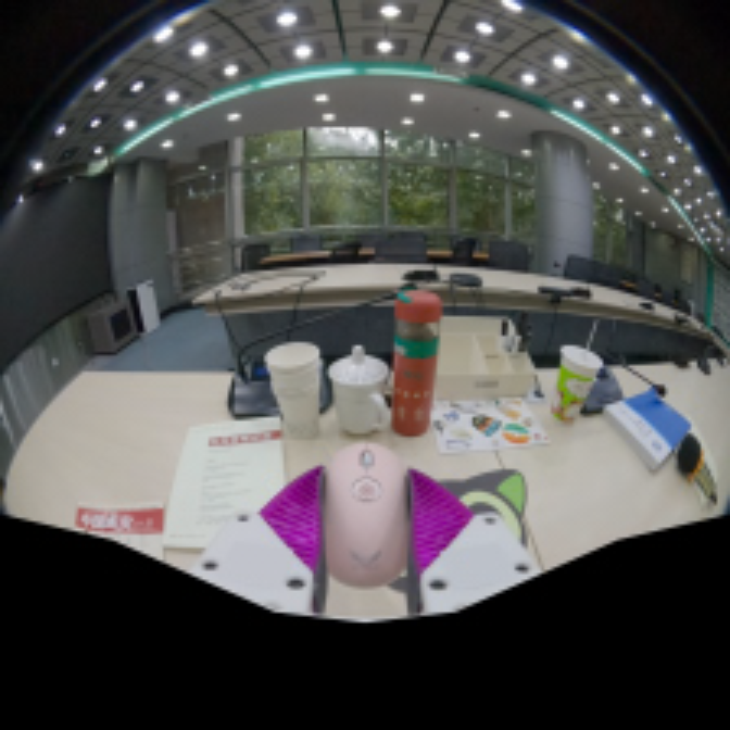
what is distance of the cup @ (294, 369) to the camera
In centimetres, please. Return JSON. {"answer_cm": 37.8}
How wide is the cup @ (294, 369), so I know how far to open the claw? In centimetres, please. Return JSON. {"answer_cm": 6.9}
